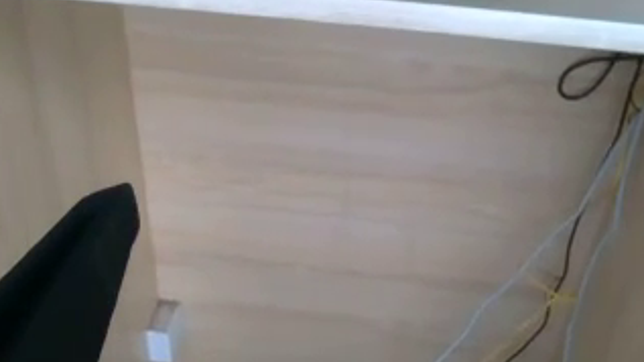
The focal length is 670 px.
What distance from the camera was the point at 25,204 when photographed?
72.0 cm

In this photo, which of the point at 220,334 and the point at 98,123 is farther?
the point at 220,334

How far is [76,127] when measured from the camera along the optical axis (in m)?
0.807

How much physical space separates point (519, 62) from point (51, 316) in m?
0.843

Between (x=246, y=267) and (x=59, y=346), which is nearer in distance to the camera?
(x=59, y=346)

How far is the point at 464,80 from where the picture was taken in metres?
0.888

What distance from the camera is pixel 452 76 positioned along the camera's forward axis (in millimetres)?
888

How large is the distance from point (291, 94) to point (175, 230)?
12.74 inches

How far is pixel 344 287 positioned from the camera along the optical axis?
1.111 metres

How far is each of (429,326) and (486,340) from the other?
0.103 m

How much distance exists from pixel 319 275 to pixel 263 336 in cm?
19.0

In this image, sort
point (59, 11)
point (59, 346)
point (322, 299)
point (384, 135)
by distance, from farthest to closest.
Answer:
point (322, 299) > point (384, 135) > point (59, 11) > point (59, 346)

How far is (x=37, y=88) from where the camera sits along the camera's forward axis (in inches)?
28.19

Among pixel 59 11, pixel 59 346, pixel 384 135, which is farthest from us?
pixel 384 135

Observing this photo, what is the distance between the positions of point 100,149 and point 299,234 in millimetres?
339

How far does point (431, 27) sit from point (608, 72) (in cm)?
53.8

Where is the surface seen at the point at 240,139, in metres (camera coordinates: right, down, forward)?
(-0.120, -0.060, 0.982)

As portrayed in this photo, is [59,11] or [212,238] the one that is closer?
[59,11]

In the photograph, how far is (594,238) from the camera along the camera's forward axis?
0.983 m

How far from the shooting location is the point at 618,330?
88.2 cm

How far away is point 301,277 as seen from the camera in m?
1.111

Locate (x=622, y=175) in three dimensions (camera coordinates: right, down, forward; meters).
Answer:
(0.419, -0.007, 0.904)

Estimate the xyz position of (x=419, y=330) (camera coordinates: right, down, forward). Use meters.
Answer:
(0.172, 0.265, 1.145)
